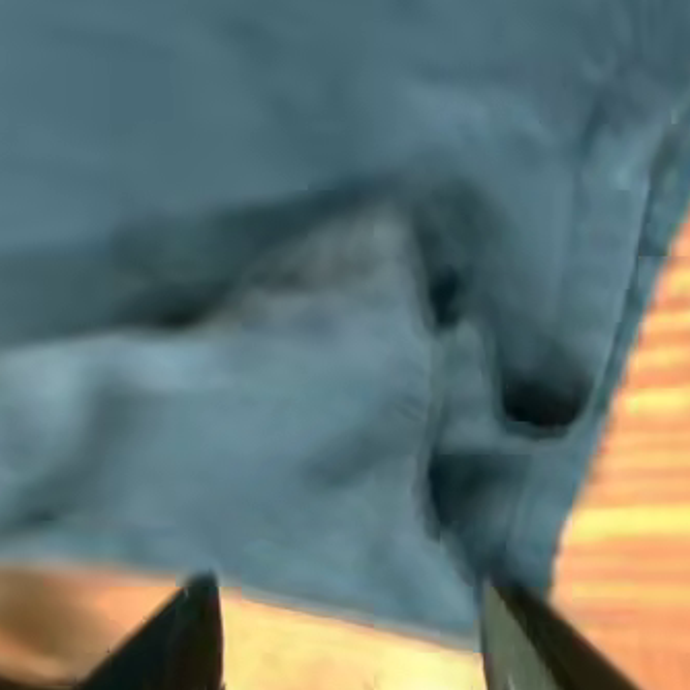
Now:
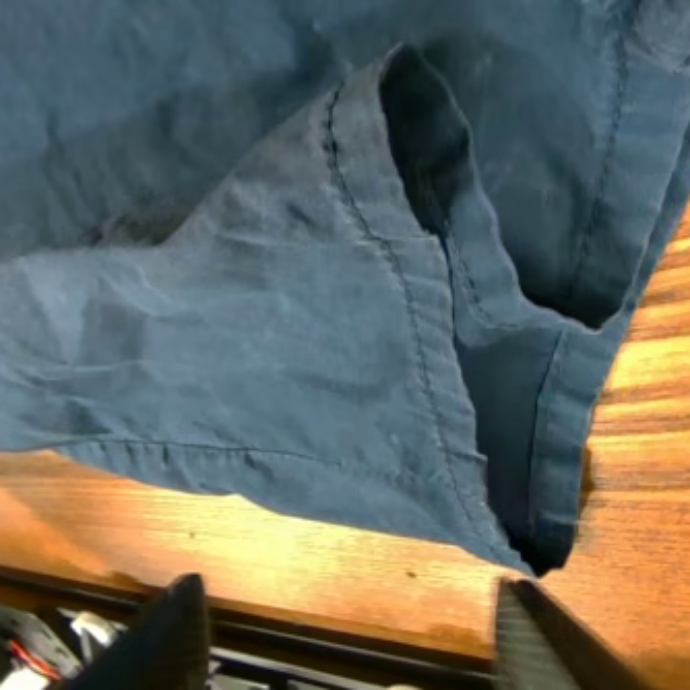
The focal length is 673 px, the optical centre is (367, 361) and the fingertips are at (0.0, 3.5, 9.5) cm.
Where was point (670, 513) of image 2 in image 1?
[613, 647]
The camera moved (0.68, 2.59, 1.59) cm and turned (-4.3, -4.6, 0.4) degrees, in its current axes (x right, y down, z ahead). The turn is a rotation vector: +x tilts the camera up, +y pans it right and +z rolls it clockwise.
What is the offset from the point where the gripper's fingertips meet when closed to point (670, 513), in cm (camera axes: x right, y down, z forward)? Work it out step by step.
Same point in image 1: (613, 647)
Lens distortion: small
With the camera's turn undone = (613, 647) rotated by (4.3, 4.6, -0.4) degrees = (670, 595)
Disparity in y = 595 − 513 = 82 px
Pixels from centre = 595 − 361 = 234 px
Depth = (focal length × move down − pixels from centre × move ahead) ÷ disparity = (673 × 2.59 − 234 × 1.59) ÷ 82 = (1743.07 − 372.06) ÷ 82 = 1371.01 ÷ 82 = 16.7 cm
Right of the camera = (x − centre x) × depth ÷ focal length = (670 − 367) × 16.7 ÷ 673 = 7.5 cm
Down from the camera = (y − centre y) × depth ÷ focal length = (513 − 361) × 16.7 ÷ 673 = 3.8 cm
Offset = (right, down, depth) − fingertips = (7.5, 3.8, 16.7) − (0.0, 3.5, 9.5) = (7.5, 0.3, 7.2) cm
Between the fingers? no
